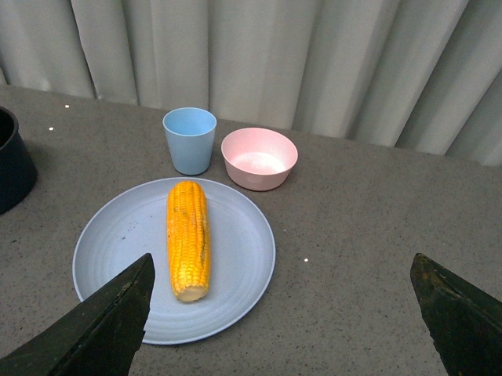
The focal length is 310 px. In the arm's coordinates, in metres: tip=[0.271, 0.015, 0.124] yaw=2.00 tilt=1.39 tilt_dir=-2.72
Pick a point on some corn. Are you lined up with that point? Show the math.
Corn: at (189, 235)
Where the gripper would land, going straight down: below the image
Gap right in the image ≈ -0.061 m
Gap up in the image ≈ 0.170 m
Image right, in the arm's axes = (cos(yaw), sin(yaw)) = (cos(2.00), sin(2.00)) = (-0.416, 0.909)
Image up, in the arm's axes = (-sin(yaw), cos(yaw)) = (-0.909, -0.416)
Move = gap right × image right + gap up × image up = -0.061 × (-0.416, 0.909) + 0.170 × (-0.909, -0.416) = (-0.129, -0.126) m
Goal = tip + move = (0.271, 0.015) + (-0.129, -0.126) = (0.142, -0.111) m
Length of the move = √((-0.129)² + (-0.126)²) = 0.180 m
Lined up (within 0.02 m)? 0.180 ≥ 0.02, so no
